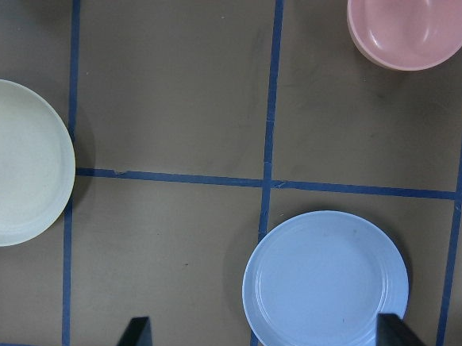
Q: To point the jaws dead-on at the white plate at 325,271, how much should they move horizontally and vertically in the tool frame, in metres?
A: Right 0.102 m, down 0.079 m
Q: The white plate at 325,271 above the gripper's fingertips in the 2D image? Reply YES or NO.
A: YES
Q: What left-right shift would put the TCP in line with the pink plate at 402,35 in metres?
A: Right 0.187 m
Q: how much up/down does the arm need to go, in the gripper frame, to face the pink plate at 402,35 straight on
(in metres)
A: Up 0.210 m
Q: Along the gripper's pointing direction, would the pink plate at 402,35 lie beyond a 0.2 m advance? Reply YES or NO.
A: YES
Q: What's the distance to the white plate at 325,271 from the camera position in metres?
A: 0.468 m
